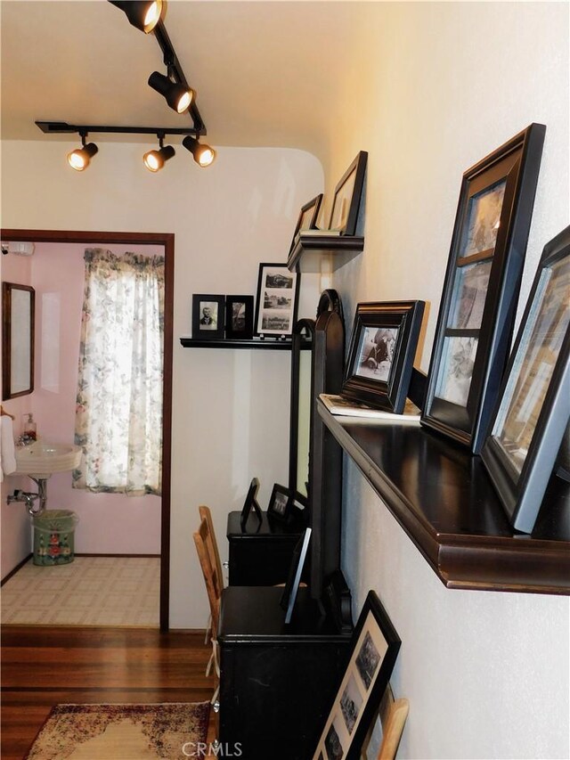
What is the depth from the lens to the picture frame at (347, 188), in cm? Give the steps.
Opposite edges: (359, 152), (344, 236)
True size parallel to the image plane ≈ 26.0 cm
Size in the image = √((359 − 344)² + (236 − 152)²) = 85 px
Focal length ≈ 700 px
Depth = focal length × true size / size in the image = 700 × 26.0 / 85 = 214.1 cm
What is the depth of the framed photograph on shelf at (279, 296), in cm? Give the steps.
Opposite edges: (279, 263), (273, 337)
True size parallel to the image plane ≈ 38.2 cm
Size in the image = √((279 − 273)² + (337 − 263)²) = 74 px
Depth = focal length × true size / size in the image = 700 × 38.2 / 74 = 361.4 cm
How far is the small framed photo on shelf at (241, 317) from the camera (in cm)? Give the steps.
Opposite edges: (239, 295), (239, 339)
True size parallel to the image plane ≈ 23.0 cm
Size in the image = 339 − 295 = 44 px
Depth = focal length × true size / size in the image = 700 × 23.0 / 44 = 365.9 cm
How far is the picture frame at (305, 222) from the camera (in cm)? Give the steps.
Opposite edges: (322, 194), (288, 257)
True size parallel to the image plane ≈ 29.8 cm
Size in the image = √((322 − 288)² + (257 − 194)²) = 72 px
Depth = focal length × true size / size in the image = 700 × 29.8 / 72 = 289.7 cm
